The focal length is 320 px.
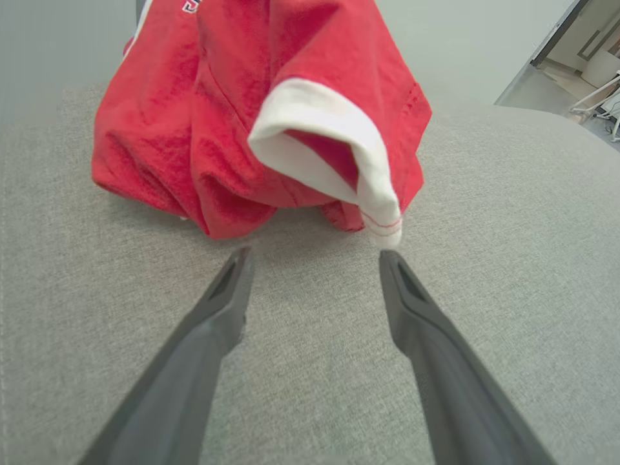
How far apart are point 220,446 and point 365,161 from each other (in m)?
0.13

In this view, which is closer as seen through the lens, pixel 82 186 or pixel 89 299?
pixel 89 299

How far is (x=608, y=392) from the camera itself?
21.4 centimetres

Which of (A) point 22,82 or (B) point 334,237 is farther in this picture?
(A) point 22,82

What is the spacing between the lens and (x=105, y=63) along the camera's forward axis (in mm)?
489

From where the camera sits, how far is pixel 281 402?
0.475 ft

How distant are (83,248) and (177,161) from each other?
0.08m

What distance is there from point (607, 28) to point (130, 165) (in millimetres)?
4576

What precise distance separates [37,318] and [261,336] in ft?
0.37

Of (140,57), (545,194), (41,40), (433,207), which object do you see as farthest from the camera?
(41,40)

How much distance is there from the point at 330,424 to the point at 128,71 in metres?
0.21

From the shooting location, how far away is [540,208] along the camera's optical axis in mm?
344

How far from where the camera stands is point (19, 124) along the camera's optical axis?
0.24 metres

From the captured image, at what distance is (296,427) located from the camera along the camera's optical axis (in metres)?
0.14

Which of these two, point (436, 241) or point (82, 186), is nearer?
point (82, 186)

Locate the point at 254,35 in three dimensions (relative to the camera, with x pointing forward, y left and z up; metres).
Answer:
(0.138, 0.024, 0.087)

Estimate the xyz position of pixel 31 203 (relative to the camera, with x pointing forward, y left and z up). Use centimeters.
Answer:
(18.9, 17.4, 1.8)

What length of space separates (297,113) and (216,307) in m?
0.06

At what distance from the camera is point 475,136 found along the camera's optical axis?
0.41 meters

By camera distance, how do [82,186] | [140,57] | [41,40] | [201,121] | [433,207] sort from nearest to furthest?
[201,121], [140,57], [82,186], [433,207], [41,40]

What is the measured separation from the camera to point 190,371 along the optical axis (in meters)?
0.07

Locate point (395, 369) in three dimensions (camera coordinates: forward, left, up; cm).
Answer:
(16.9, -4.6, -7.3)

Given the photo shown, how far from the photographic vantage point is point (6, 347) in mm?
145
